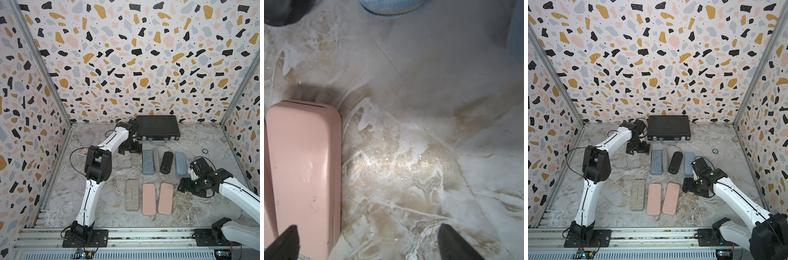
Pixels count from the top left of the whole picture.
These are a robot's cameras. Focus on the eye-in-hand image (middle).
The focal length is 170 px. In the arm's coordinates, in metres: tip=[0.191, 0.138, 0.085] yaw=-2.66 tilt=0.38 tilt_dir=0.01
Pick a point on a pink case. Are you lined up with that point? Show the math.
Pink case: pixel (305, 175)
Spot straight below the gripper: (397, 172)
Error right in the picture ≈ -0.081 m
Error up in the picture ≈ -0.002 m
Picture right, in the arm's axes = (cos(yaw), sin(yaw)) = (cos(-2.66), sin(-2.66)) = (-0.886, -0.463)
Picture up, in the arm's axes = (-sin(yaw), cos(yaw)) = (0.463, -0.886)
Move = error right · picture right + error up · picture up = -0.081 · (-0.886, -0.463) + (-0.002) · (0.463, -0.886) = (0.071, 0.039) m
Target = tip + move = (0.191, 0.138) + (0.071, 0.039) = (0.262, 0.177) m
Distance to move = √(0.071² + 0.039²) = 0.081 m
Lined up (within 0.02 m)? 0.081 ≥ 0.02, so no
